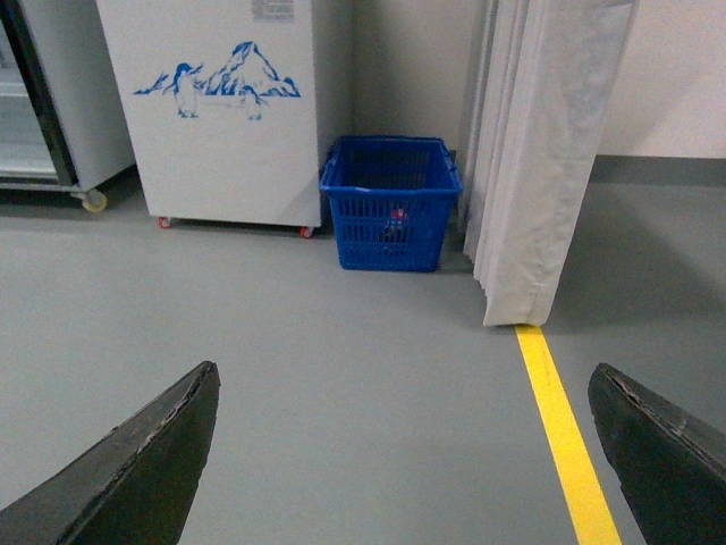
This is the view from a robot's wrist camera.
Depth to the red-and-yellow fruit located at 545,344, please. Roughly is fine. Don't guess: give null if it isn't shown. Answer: null
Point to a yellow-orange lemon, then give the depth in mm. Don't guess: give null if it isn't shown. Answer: null
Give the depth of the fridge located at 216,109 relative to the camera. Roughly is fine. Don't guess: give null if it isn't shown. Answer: It's about 1043 mm away.
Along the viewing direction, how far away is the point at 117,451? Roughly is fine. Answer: Around 72 mm.
